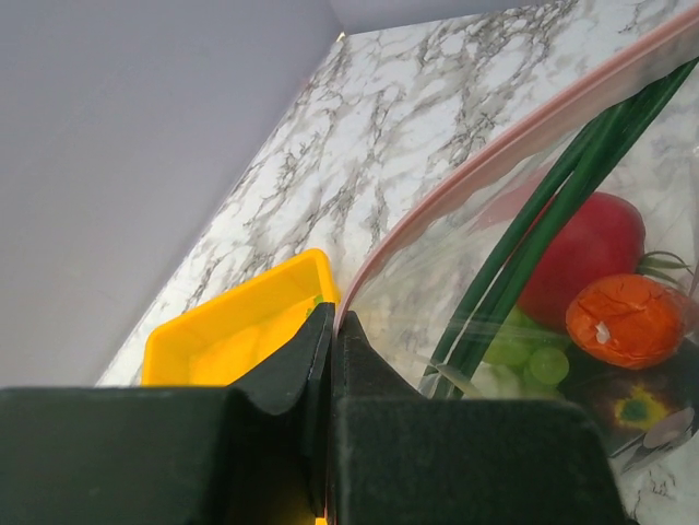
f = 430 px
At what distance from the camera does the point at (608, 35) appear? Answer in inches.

~20.9in

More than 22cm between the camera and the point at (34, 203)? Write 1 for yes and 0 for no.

1

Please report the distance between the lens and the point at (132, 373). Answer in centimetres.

~58.9cm

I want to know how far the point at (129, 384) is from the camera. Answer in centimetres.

~57.9cm

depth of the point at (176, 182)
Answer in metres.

~0.657m

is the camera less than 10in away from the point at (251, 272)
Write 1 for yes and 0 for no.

0

